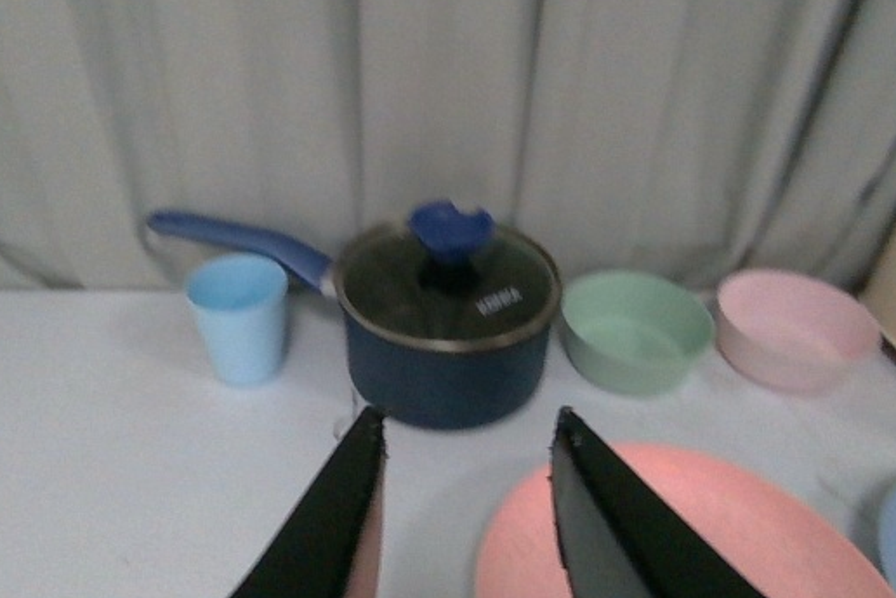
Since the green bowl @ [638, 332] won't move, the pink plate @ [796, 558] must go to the left in the image to meet it.
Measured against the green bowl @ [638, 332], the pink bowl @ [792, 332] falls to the right in the image.
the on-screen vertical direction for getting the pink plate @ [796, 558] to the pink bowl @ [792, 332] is up
